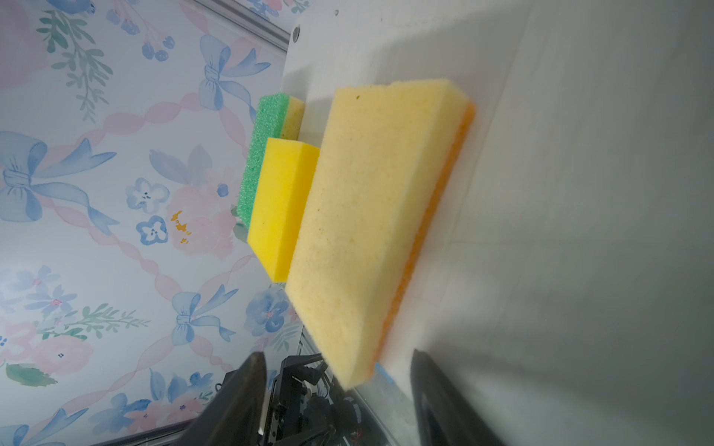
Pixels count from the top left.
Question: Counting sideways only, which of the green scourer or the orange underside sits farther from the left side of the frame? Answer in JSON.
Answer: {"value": "the orange underside"}

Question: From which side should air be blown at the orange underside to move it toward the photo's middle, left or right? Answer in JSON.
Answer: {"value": "right"}

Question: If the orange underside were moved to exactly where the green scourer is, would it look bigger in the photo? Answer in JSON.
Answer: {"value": "no"}

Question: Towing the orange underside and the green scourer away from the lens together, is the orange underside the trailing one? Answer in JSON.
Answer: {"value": "yes"}

